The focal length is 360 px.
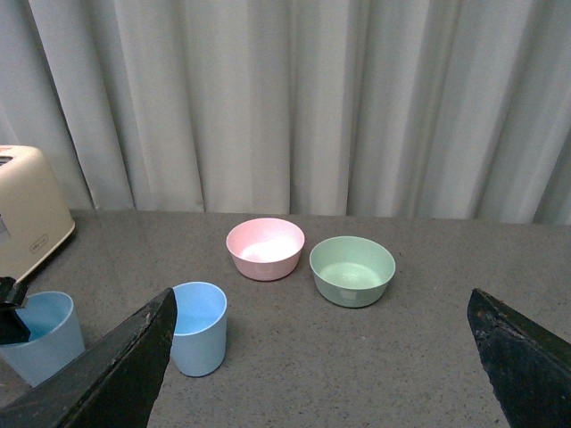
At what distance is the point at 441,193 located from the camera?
0.702m

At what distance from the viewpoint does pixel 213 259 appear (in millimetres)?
577

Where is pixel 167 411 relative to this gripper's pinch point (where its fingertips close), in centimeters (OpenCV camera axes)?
(-12.9, 17.4, 25.7)

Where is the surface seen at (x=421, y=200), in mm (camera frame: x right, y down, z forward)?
(279, -37, 730)

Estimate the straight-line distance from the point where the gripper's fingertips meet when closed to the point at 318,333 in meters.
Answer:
0.367

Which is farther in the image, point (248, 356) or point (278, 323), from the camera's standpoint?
point (278, 323)

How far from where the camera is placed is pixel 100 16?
0.545 metres

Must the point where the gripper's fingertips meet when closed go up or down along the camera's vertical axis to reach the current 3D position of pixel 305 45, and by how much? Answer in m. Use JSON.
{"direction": "up", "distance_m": 0.298}

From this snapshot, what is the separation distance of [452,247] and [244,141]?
0.403 meters

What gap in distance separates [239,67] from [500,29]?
401 millimetres

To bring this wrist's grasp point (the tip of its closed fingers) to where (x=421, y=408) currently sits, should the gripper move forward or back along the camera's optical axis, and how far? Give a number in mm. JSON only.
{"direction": "forward", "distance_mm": 258}

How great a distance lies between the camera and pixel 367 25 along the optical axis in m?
0.564

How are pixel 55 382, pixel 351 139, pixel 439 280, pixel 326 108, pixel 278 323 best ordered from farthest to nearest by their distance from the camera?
1. pixel 351 139
2. pixel 326 108
3. pixel 439 280
4. pixel 278 323
5. pixel 55 382

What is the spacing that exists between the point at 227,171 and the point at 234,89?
0.153m

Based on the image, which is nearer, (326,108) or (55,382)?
(55,382)

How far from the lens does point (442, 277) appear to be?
534mm

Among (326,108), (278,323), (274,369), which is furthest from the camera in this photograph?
(326,108)

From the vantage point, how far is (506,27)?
1.730 feet

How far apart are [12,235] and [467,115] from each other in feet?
2.436

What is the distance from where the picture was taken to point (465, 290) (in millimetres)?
511

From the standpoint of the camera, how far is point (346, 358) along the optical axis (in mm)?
412

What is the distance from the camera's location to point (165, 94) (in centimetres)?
57.9

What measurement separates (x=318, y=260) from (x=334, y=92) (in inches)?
10.86

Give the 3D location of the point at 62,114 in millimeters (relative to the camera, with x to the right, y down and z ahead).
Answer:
(-399, -185, 626)

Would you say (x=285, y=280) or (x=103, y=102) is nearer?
(x=285, y=280)

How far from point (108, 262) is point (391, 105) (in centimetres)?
54.1

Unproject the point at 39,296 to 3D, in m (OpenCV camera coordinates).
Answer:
(-0.267, 0.085, 0.381)
